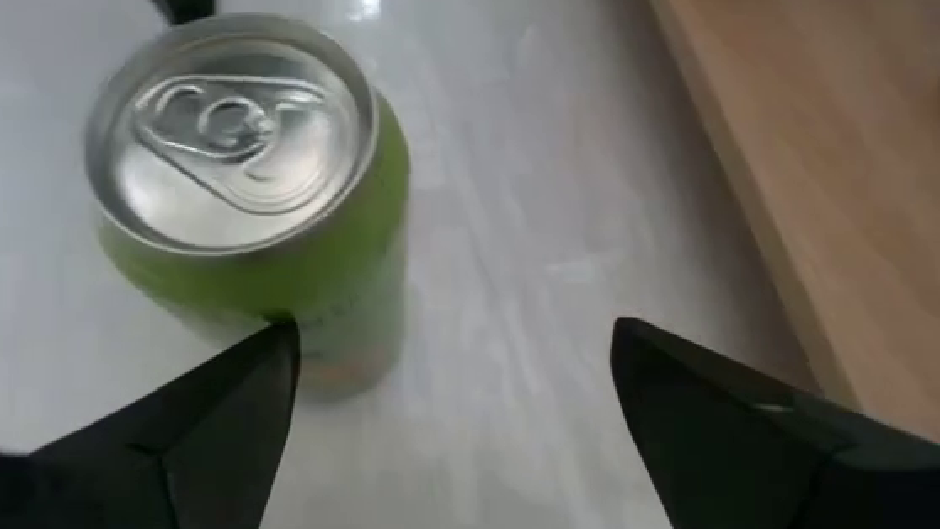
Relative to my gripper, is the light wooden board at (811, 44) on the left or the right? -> right
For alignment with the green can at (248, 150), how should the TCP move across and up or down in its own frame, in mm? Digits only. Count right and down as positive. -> (-39, -39)
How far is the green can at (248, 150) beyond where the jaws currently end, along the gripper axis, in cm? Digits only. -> 0.8
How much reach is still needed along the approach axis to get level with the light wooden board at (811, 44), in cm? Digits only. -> 13.5
